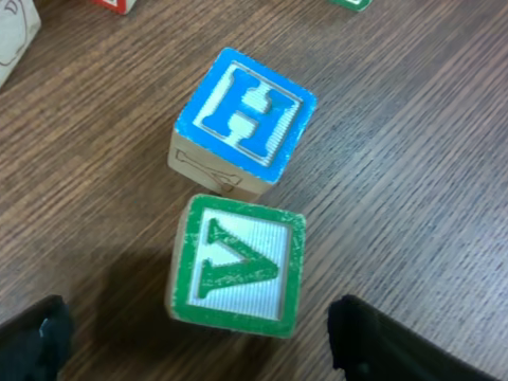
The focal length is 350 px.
The left/right gap between the gripper fingers and the pale wooden alphabet-cube tower near <250, 109> measures 0.5 inches right.
Along the tool axis, the pale wooden alphabet-cube tower near <250, 109> sits beyond the tool tip by 0.8 inches.
For the arm to point straight at the pale wooden alphabet-cube tower near <250, 109>, its up/down shift in the gripper's own frame is 2.0 inches up.
